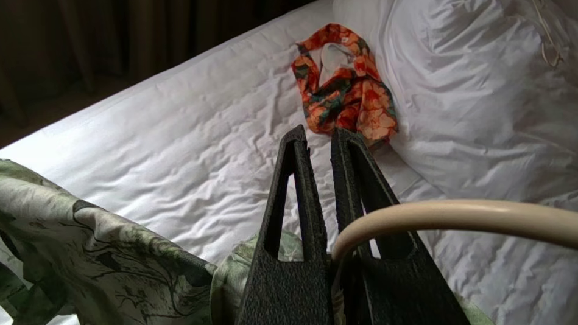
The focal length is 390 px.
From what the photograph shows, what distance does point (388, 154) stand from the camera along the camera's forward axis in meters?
1.076

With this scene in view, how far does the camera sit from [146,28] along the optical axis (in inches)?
65.88

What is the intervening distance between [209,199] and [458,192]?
61.9 cm

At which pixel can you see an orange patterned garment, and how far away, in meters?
(345, 84), 1.037 meters

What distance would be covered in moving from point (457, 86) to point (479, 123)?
106mm

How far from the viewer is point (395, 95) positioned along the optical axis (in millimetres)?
1053

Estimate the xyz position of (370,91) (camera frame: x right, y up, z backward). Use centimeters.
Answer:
(21.8, 19.0, -104.4)

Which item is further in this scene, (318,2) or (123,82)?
(123,82)

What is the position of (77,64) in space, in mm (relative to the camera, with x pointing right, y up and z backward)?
(-1017, 468, -1864)

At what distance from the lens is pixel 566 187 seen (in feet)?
3.088

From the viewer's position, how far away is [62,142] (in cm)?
88.7

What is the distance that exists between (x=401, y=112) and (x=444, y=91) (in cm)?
11.9

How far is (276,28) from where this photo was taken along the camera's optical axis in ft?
4.239

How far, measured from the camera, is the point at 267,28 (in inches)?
50.66

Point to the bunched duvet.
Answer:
(496, 81)

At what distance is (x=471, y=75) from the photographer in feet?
3.041

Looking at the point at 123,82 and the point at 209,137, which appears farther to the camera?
the point at 123,82

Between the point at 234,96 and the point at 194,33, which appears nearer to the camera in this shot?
the point at 234,96

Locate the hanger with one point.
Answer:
(508, 223)

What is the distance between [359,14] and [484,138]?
21.81 inches
